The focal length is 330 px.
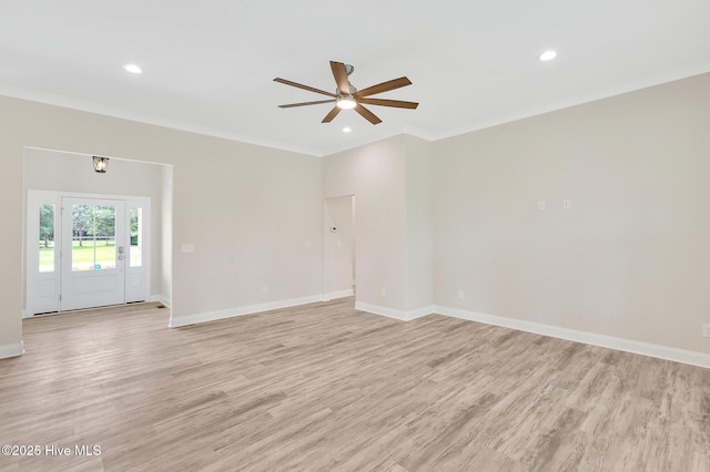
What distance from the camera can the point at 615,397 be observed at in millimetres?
2719

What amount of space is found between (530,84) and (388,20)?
81.2 inches

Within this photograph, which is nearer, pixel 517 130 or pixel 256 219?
pixel 517 130

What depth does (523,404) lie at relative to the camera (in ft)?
8.55

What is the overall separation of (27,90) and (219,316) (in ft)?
12.2

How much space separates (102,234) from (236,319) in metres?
3.39

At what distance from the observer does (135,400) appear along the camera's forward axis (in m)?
2.71

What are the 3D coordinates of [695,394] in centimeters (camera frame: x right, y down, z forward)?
(284, 133, 274)

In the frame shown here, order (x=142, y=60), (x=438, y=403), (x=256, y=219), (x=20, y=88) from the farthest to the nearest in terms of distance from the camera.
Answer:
1. (x=256, y=219)
2. (x=20, y=88)
3. (x=142, y=60)
4. (x=438, y=403)

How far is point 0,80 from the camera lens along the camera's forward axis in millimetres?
3547

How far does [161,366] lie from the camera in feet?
11.3

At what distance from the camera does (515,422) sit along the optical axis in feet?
7.76

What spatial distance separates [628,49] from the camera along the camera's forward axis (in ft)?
9.85

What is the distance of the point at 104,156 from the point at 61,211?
2.48 meters

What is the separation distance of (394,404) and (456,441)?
0.58 metres

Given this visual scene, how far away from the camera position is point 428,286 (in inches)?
220

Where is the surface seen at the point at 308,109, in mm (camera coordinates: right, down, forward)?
(-616, -1699, 4379)

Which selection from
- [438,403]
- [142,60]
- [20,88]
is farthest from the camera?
[20,88]

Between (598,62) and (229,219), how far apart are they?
5.25 meters

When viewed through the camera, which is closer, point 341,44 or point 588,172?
point 341,44

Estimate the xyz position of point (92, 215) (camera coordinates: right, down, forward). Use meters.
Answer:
(-4.94, -0.39, 6.17)

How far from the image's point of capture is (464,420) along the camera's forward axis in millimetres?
2395

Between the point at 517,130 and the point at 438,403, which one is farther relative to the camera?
the point at 517,130
